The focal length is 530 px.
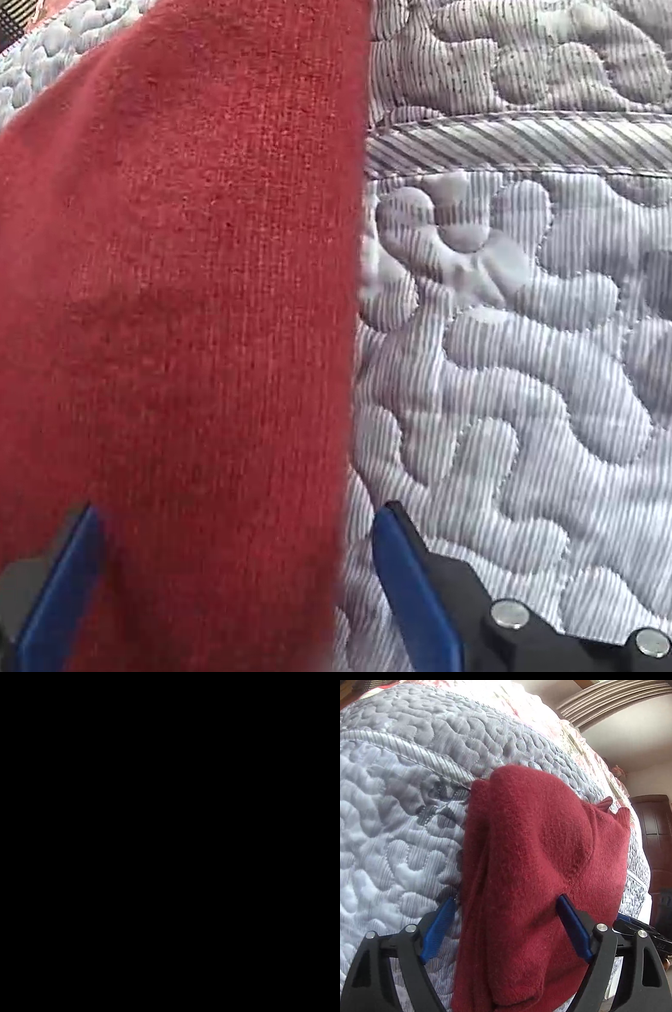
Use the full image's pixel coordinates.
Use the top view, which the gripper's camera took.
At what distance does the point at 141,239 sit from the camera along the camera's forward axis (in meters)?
0.114

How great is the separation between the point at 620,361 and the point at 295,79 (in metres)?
0.105

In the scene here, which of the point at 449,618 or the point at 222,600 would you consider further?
the point at 222,600

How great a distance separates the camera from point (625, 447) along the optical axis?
11.5 cm

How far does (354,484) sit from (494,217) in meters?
0.085

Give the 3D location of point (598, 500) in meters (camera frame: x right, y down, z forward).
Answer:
(0.068, 0.039, 0.116)

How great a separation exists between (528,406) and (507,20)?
10.4 cm

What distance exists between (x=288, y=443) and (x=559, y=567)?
0.079 meters

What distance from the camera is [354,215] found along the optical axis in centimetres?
12.8

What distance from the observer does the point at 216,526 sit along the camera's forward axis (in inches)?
4.21

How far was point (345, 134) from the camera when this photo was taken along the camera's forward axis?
0.125 m

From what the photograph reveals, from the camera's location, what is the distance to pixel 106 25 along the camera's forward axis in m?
0.207

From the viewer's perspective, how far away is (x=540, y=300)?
0.128m

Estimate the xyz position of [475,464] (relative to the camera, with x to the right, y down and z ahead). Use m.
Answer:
(0.038, 0.033, 0.135)

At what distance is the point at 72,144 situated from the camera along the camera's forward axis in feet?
0.435

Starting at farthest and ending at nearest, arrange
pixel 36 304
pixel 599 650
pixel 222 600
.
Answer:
pixel 36 304 → pixel 222 600 → pixel 599 650

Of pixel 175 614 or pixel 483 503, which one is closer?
pixel 175 614
